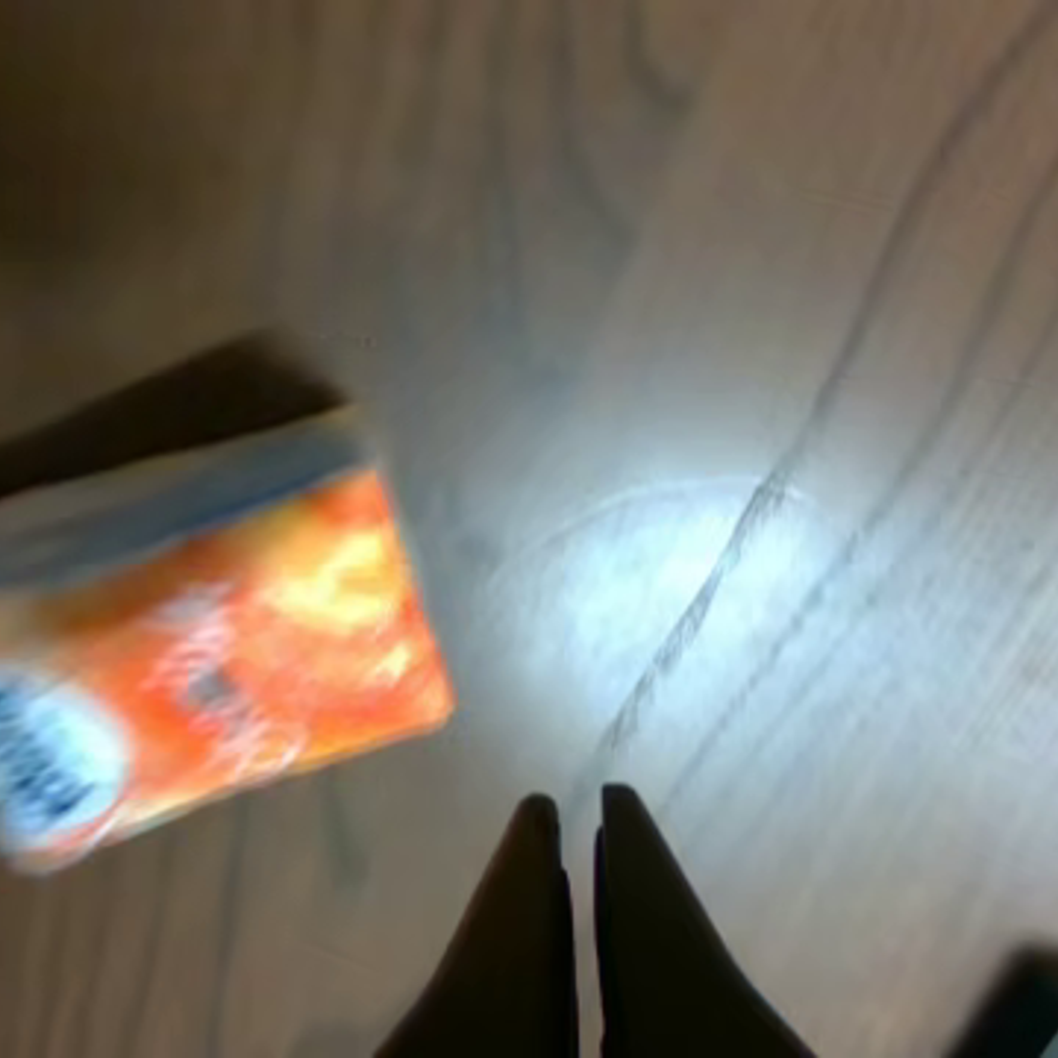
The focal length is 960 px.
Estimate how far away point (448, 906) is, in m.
0.212
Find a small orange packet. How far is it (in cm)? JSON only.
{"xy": [148, 633], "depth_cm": 13.7}
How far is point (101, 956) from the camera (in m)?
0.192
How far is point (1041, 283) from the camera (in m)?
0.195
